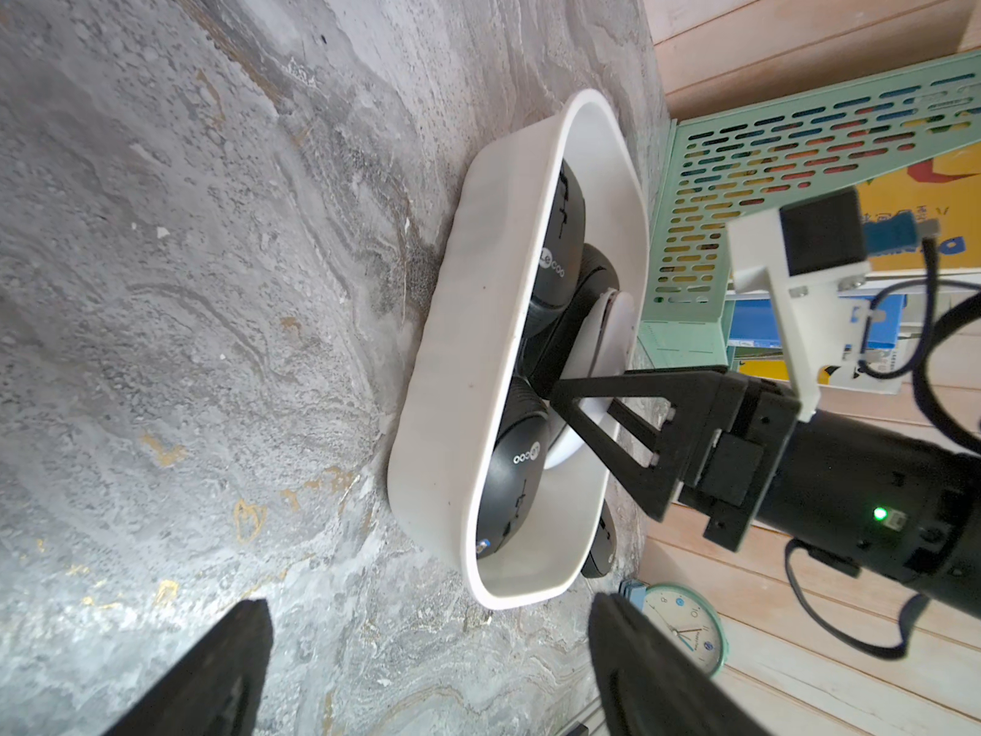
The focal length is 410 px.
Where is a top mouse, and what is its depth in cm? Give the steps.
Position in the image: (557, 277)
Edge pixels: (545, 328), (578, 182)
Size in the image = sqrt((578 - 545)^2 + (328 - 182)^2) = 150 px
Real size ≈ 8.0 cm
Distance from the camera = focal length * real size / size in the image = 410 * 8.0 / 150 = 21.9 cm
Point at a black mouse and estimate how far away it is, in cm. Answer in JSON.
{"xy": [601, 568], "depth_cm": 42.1}
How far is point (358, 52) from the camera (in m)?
0.176
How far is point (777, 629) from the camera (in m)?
0.597
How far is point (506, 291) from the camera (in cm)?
17.8
